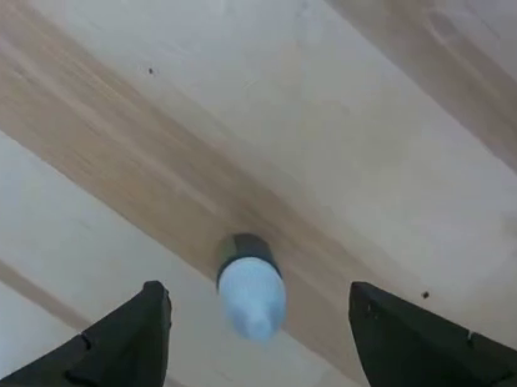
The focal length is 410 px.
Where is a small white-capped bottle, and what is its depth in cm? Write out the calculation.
Location: (250, 279)
Edges: (222, 298), (279, 276)
Apparent size = √((279 − 222)² + (298 − 276)²) = 61 px
Real size ≈ 1.6 cm
Distance from the camera = focal length × real size / apparent size = 410 × 1.6 / 61 = 10.8 cm
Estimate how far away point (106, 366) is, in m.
0.064
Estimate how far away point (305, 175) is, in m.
0.133
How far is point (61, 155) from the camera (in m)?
0.129
